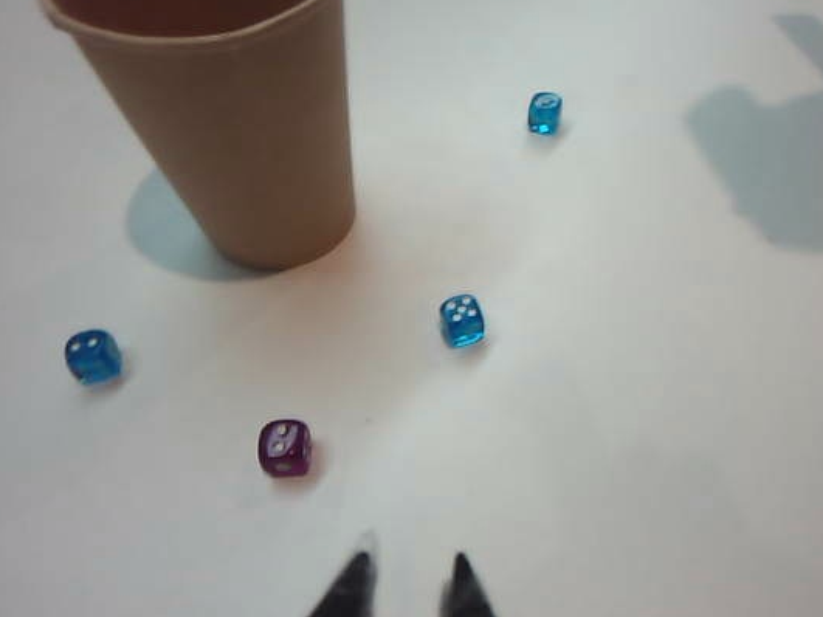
In the camera image, if the gripper moves a little to the left, is it moving away from or toward the paper cup at [223, 98]?
toward
Pushing it toward the image centre, which direction does the paper cup at [223, 98] go: left or right?
right
